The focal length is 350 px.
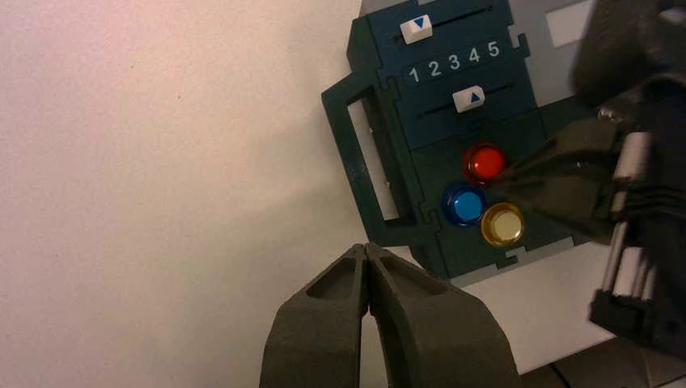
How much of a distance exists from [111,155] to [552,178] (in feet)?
1.158

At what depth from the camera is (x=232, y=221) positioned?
33.0 centimetres

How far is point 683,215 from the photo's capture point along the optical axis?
13.1cm

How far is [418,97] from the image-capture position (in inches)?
9.63

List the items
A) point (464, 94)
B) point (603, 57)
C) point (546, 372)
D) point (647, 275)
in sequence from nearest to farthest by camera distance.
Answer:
point (603, 57) → point (647, 275) → point (464, 94) → point (546, 372)

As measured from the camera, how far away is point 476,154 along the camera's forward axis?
0.245 meters

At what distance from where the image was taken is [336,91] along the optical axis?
0.793 feet

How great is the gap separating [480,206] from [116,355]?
1.183ft

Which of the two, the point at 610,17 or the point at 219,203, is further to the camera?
the point at 219,203

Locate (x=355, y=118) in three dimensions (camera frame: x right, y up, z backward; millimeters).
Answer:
(11, 68, -301)

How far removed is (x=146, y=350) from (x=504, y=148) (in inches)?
14.52

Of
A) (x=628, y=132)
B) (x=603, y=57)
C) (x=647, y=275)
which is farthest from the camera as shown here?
(x=628, y=132)

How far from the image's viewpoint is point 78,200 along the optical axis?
322mm

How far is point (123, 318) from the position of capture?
33.4 cm

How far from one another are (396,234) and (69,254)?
30.5 cm

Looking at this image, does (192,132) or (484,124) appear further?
(192,132)

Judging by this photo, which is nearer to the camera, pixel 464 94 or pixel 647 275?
pixel 647 275

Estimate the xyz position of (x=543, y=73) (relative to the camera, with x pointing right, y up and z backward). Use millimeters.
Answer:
(144, 89, -249)

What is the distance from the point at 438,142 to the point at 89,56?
0.314m

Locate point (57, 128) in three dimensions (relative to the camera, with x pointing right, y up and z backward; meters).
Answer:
(-0.260, 0.062, -0.316)

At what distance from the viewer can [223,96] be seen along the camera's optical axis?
320 mm

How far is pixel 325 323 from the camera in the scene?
0.076 metres

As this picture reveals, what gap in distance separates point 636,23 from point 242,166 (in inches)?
11.44
